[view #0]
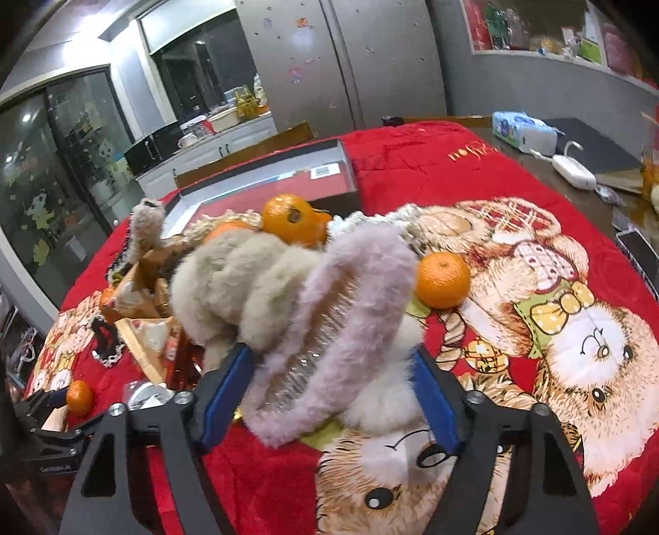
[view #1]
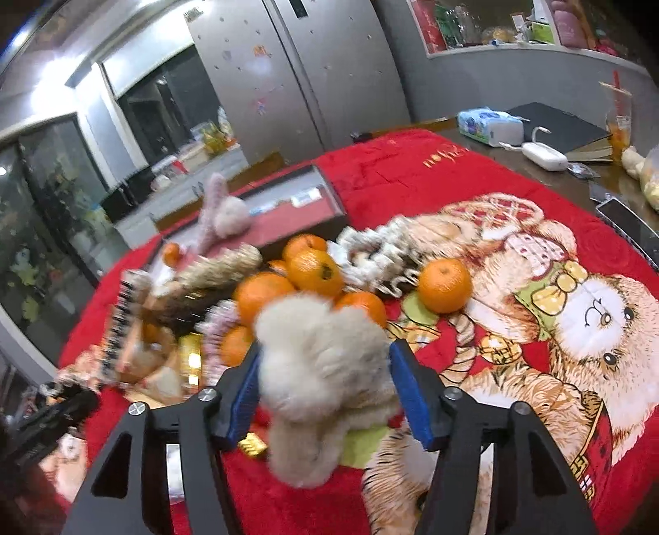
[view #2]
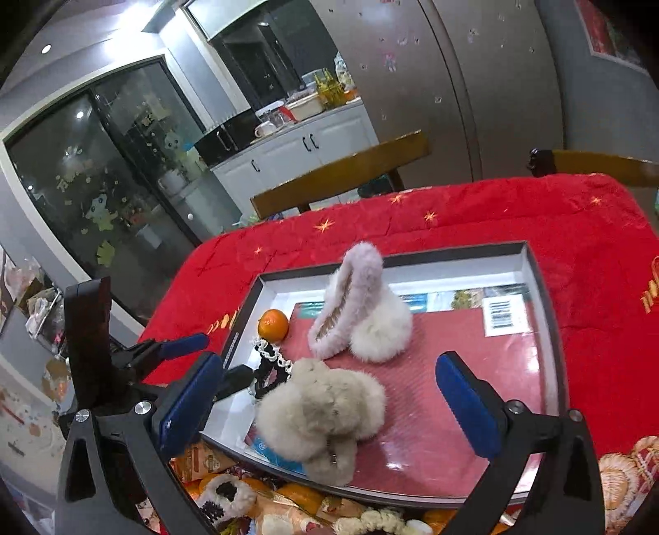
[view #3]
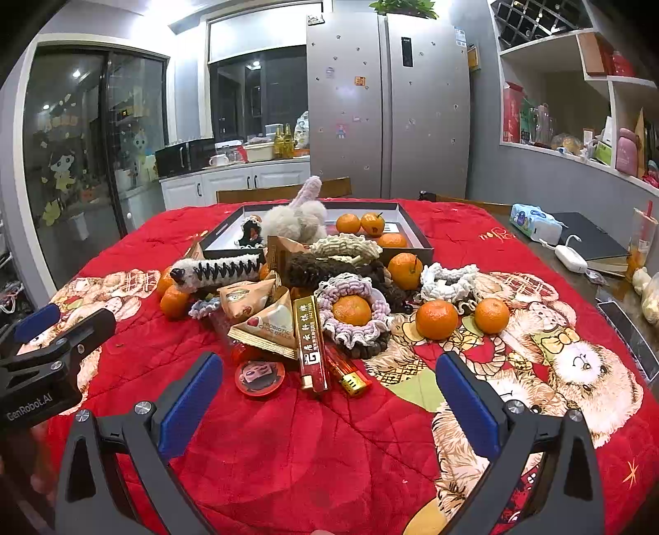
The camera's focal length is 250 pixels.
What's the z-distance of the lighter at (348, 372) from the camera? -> The camera is 17.1 cm from the lighter at (348, 372).
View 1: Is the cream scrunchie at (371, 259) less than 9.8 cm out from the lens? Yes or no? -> no
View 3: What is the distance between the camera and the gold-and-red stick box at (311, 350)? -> About 17.4 cm from the camera.
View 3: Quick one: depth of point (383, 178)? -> That's 127.5 cm.
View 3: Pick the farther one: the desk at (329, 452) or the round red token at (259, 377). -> It would be the round red token.
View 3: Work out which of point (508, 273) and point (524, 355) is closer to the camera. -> point (524, 355)
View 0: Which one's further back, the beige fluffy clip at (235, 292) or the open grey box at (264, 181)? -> The open grey box is the more distant one.
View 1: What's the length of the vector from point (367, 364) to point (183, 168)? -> My estimate is 198.6 cm.
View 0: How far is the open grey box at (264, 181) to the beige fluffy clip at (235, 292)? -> It's about 31.5 cm.
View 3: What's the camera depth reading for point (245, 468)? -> 11.6 cm.
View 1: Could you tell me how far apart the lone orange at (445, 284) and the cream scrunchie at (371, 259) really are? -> It's about 5.9 cm.
